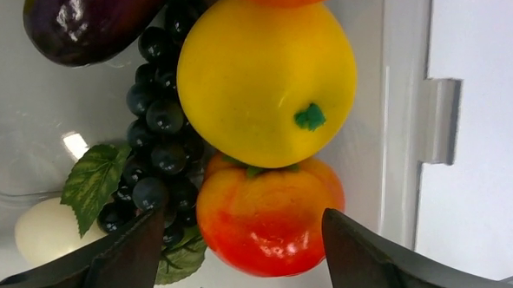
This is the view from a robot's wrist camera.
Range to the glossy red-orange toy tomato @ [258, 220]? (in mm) About 160 millimeters.
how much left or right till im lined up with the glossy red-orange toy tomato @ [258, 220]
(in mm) 8 millimeters right.
